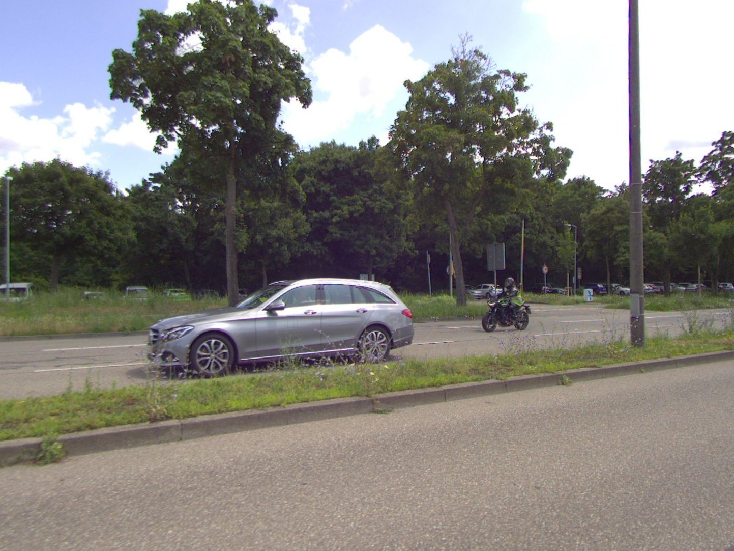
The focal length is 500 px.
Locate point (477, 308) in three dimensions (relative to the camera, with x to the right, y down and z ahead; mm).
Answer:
(5025, 1455, 23092)

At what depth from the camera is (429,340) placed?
9.43 metres

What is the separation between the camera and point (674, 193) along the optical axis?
166 ft

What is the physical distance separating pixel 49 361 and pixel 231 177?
10.9m

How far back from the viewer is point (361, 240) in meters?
42.2

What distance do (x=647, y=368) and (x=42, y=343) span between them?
1270 cm

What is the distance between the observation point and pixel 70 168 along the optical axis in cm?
3067

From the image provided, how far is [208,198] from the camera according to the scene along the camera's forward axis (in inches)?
1536

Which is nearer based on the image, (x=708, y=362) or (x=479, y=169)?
(x=708, y=362)

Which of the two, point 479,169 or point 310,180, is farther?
point 310,180

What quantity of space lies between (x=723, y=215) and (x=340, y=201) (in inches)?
1245

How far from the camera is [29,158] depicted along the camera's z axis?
32.7 m

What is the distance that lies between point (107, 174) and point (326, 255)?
1769 centimetres

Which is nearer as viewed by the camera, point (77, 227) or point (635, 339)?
point (635, 339)

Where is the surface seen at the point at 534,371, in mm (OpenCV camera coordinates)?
(2262, 1249, 6874)

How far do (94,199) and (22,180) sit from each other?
397 cm

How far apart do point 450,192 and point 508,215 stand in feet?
111

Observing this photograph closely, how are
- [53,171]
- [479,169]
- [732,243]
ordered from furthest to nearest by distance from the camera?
[732,243] > [53,171] > [479,169]

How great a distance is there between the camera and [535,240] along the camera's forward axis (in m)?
54.7

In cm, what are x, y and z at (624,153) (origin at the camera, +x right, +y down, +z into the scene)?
(477, -218, 943)

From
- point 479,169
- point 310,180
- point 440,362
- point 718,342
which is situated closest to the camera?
point 440,362

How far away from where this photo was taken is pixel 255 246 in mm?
37945

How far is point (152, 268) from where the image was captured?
154 ft
